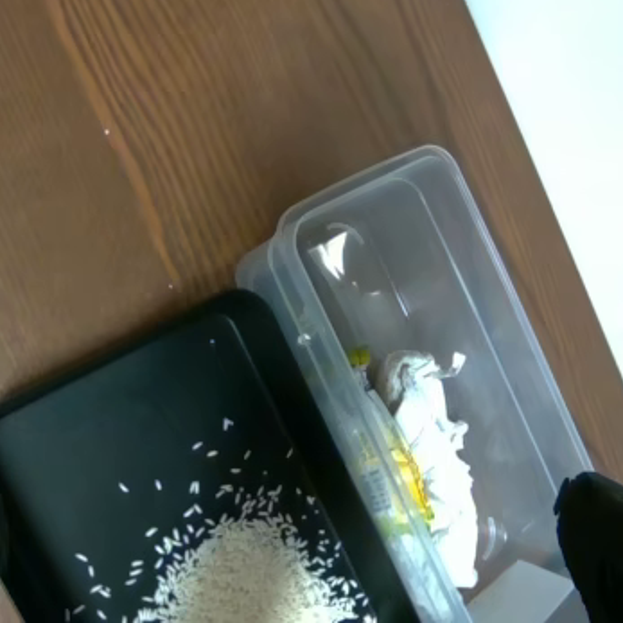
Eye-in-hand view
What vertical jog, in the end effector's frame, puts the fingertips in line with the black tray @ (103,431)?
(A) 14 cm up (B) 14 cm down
B
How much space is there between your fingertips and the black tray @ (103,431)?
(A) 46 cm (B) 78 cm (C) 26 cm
C
